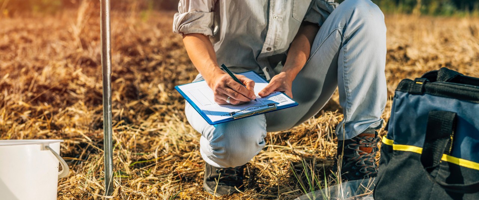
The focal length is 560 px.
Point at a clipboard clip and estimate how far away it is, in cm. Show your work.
Location: (253, 111)
Endpoints: (230, 115), (276, 105)
Apparent size = √((276 − 230)² + (115 − 105)²) = 47 px
True size ≈ 11.8 cm
Distance from the camera = focal length × true size ÷ apparent size = 560 × 11.8 ÷ 47 = 140.6 cm
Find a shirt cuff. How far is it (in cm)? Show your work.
Location: (193, 23)
Endpoints: (173, 23), (212, 23)
Apparent size = 212 − 173 = 39 px
True size ≈ 11.5 cm
Distance from the camera = focal length × true size ÷ apparent size = 560 × 11.5 ÷ 39 = 165.1 cm
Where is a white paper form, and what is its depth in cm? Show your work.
Location: (224, 111)
Endpoints: (190, 99), (294, 101)
Apparent size = √((294 − 190)² + (101 − 99)²) = 104 px
True size ≈ 27.4 cm
Distance from the camera = focal length × true size ÷ apparent size = 560 × 27.4 ÷ 104 = 147.5 cm
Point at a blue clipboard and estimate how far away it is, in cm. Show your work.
Location: (239, 113)
Endpoints: (186, 100), (297, 104)
Apparent size = √((297 − 186)² + (104 − 100)²) = 111 px
True size ≈ 28.0 cm
Distance from the camera = focal length × true size ÷ apparent size = 560 × 28.0 ÷ 111 = 141.3 cm
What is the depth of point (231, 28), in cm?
169.9
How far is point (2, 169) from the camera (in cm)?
128.3
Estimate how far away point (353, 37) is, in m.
1.561
